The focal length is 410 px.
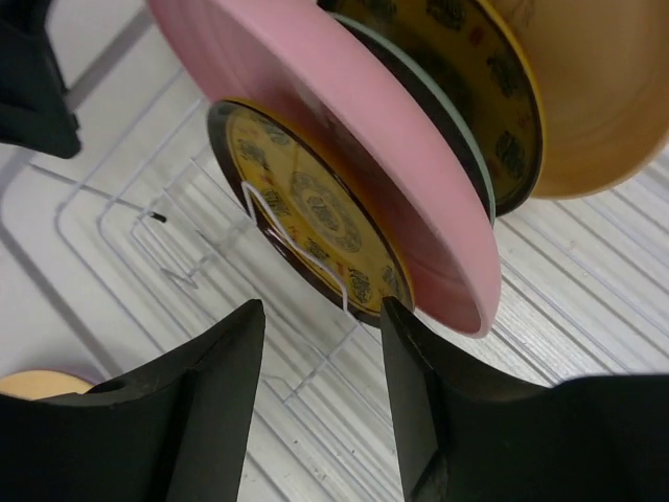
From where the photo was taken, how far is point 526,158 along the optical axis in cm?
18.5

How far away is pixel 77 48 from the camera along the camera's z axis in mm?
355

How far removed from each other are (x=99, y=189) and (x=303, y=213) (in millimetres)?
200

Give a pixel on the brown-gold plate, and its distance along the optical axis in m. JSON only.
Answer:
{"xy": [303, 199], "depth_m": 0.229}

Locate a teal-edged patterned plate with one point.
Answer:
(475, 93)

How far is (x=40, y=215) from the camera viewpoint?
0.342 meters

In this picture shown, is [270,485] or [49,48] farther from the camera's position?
[270,485]

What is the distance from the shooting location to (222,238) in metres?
0.308

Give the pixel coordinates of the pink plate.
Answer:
(345,136)

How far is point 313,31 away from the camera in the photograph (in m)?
0.099

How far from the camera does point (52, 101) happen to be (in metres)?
0.188

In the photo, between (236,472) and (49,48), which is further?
(49,48)

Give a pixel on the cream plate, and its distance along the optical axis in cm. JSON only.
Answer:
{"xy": [601, 93], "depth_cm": 15.3}

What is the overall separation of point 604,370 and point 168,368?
264 mm

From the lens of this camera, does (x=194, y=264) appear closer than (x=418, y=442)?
No

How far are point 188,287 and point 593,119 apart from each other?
27.0 cm

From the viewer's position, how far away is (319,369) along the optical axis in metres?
0.282

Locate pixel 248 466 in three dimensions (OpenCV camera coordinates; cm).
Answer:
(-6.1, 14.8, 28.5)

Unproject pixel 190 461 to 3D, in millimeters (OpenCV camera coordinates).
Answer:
(-26, 38, 74)

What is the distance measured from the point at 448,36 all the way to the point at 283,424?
0.252m

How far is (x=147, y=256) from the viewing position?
318 mm
